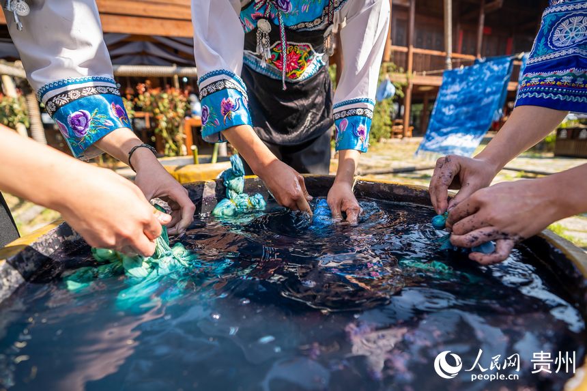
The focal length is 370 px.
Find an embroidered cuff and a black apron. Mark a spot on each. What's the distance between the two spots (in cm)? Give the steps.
Embroidered cuff: at (84, 111), depth ~ 75.0 cm
Black apron: at (292, 108), depth ~ 117.0 cm
Difference in the image plane ~ 43.0 cm
Depth difference = 117.0 - 75.0 = 42.0 cm
Total distance = sqrt(difference in the image plane**2 + depth difference**2) = sqrt(43.0**2 + 42.0**2) = 60.1 cm
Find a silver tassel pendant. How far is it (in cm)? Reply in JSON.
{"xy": [263, 40], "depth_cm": 101.1}
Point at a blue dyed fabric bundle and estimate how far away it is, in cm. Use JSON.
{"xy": [135, 270], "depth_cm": 65.9}
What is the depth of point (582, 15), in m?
0.71
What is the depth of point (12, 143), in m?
0.46
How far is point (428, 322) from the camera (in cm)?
53.6
